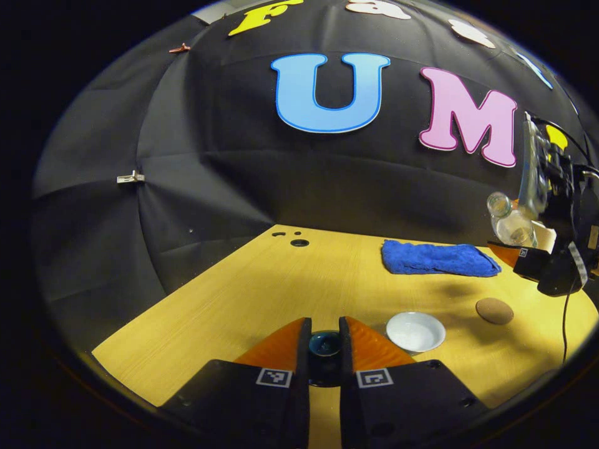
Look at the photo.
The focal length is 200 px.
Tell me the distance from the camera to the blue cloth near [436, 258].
42.9 centimetres
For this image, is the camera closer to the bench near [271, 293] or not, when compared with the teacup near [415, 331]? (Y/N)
N
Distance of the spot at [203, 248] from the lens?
70.0 centimetres
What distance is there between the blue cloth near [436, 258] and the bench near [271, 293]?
41.5 centimetres
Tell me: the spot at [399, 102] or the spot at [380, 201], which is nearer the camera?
The spot at [399, 102]
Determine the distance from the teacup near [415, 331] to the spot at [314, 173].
51.6 centimetres
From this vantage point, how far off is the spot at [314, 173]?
57.8 centimetres
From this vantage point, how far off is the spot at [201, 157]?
61.9 centimetres
